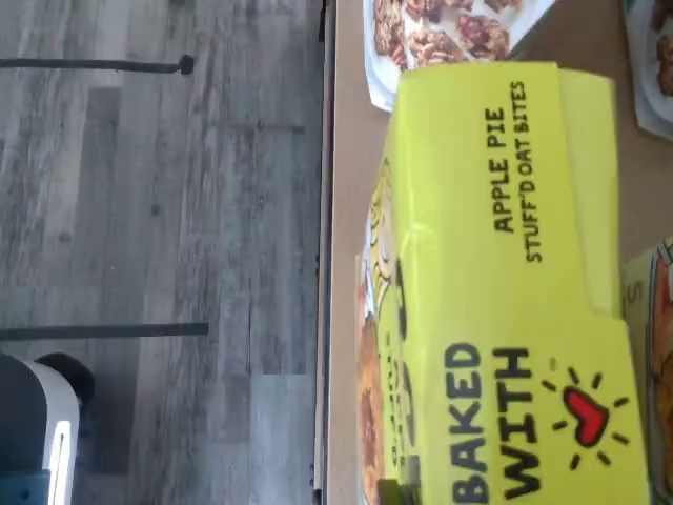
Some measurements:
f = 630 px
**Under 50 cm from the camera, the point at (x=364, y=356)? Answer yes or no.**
yes

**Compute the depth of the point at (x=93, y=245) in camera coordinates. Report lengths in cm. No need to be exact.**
about 101 cm

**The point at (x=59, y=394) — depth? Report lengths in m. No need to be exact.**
about 0.68 m

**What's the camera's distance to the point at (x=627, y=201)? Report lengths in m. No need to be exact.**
about 0.30 m

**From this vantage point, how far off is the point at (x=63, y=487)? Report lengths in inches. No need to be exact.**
about 26 in

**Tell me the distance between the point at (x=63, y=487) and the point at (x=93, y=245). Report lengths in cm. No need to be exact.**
about 46 cm

